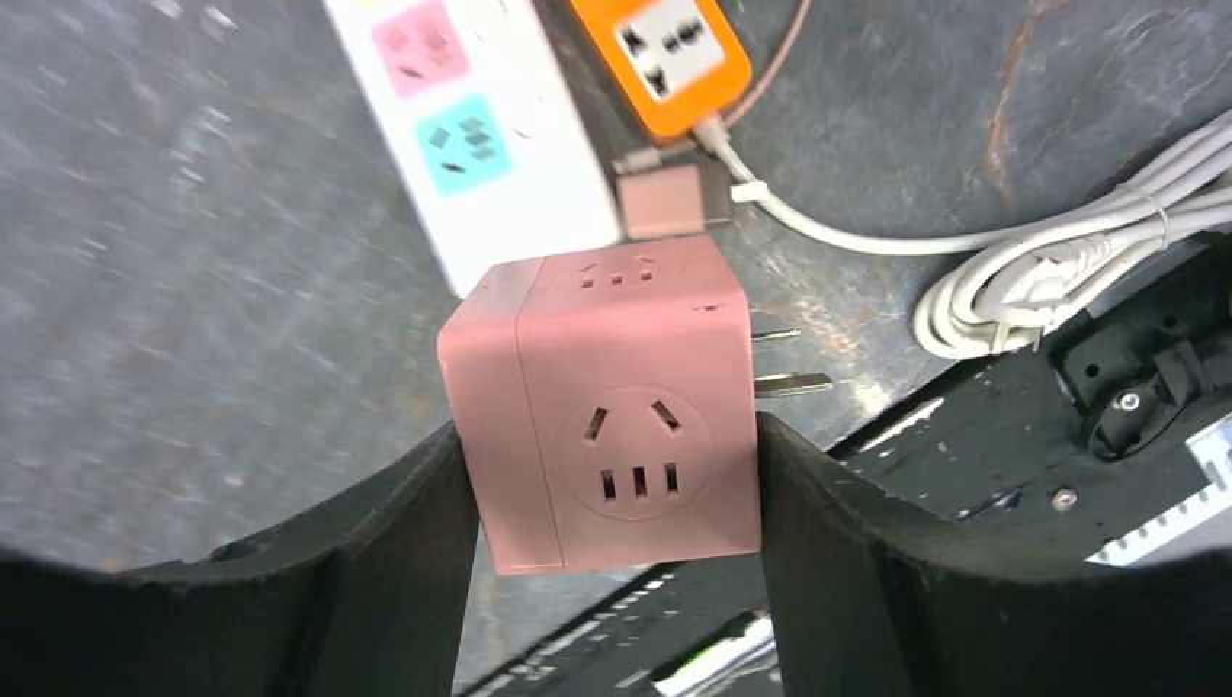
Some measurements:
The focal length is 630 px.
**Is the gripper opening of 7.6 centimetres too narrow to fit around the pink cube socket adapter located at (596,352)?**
no

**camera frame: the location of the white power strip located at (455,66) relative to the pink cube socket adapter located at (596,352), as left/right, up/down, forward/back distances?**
left: 6.4 centimetres; up: 11.7 centimetres; forward: 13.6 centimetres

